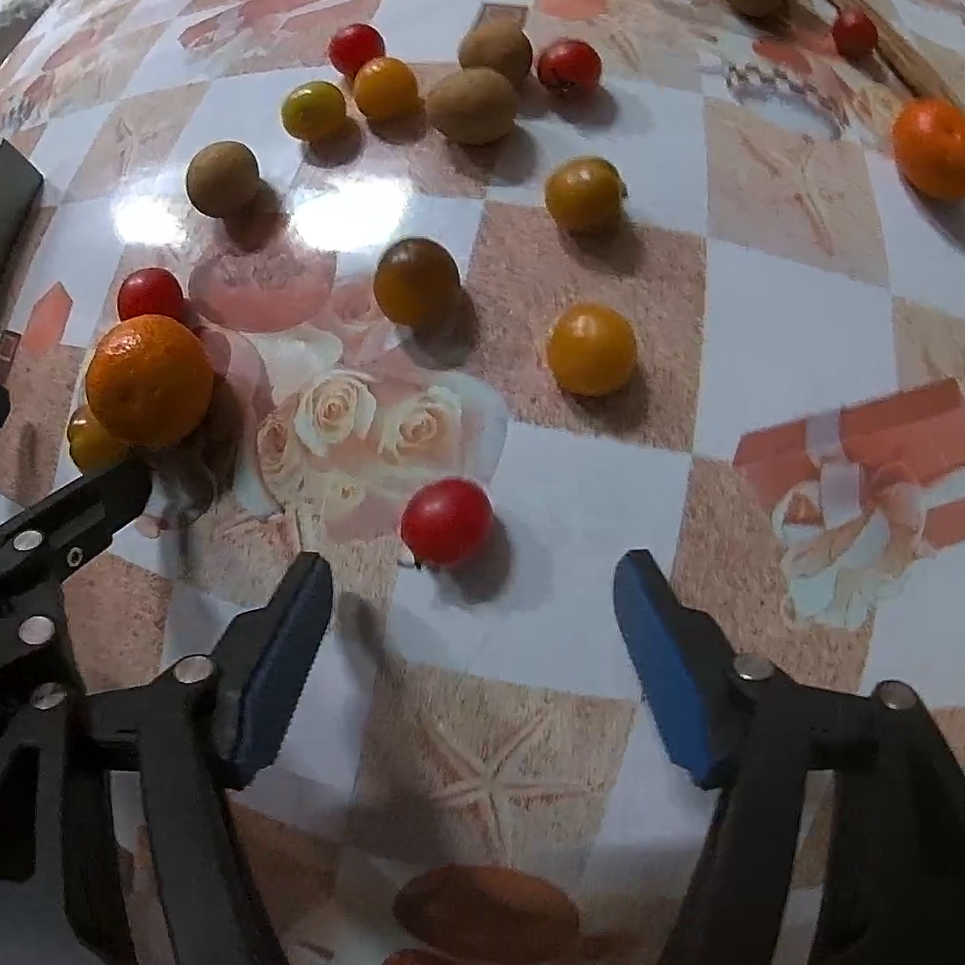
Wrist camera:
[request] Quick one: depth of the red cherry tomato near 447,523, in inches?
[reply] 4.5 inches, roughly.
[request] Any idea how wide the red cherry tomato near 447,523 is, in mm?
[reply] I'd estimate 22 millimetres.
